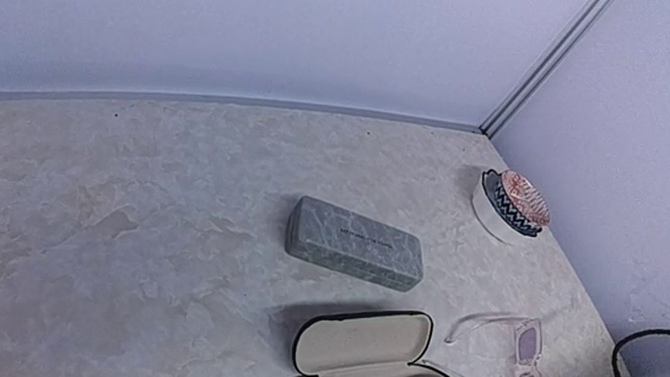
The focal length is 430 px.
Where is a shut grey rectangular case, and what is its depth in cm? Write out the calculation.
Position in the image: (355, 243)
Edge pixels: (288, 221), (423, 270)
Size in pixels = sqrt((423 - 288)^2 + (270 - 221)^2) = 144 px
Real size ≈ 16.8 cm
Distance from the camera = focal length * real size / size in pixels = 430 * 16.8 / 144 = 50.2 cm
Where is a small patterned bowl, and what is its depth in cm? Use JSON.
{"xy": [514, 200], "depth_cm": 65.4}
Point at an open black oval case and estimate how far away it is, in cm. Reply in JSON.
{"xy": [363, 361], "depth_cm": 41.8}
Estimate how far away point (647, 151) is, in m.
0.665
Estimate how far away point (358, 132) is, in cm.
67.8
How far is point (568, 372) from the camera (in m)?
0.571
